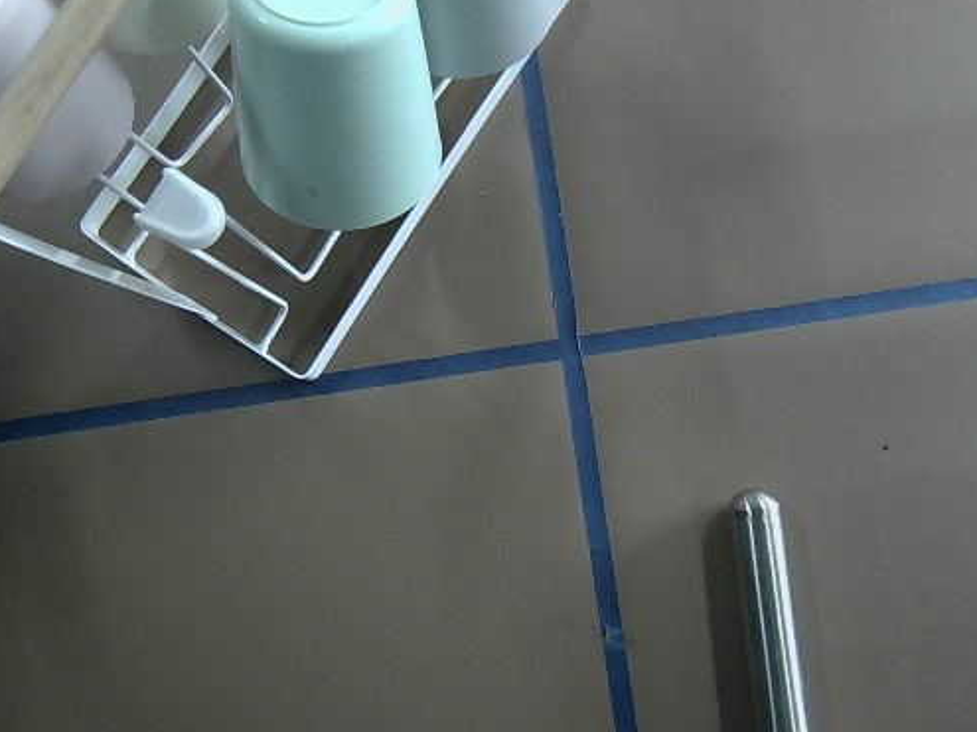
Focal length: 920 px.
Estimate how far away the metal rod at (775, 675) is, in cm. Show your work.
Physical size ≈ 2.2 cm
Opposite edges: (750, 679), (801, 672)
Size in the image = √((801 - 750)² + (679 - 672)²) = 51 px
Depth = focal length · physical size / size in the image = 920 · 2.2 / 51 = 39.7 cm
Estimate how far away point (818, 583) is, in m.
0.42
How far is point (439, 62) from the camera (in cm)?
34.2
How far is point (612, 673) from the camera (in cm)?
41.7
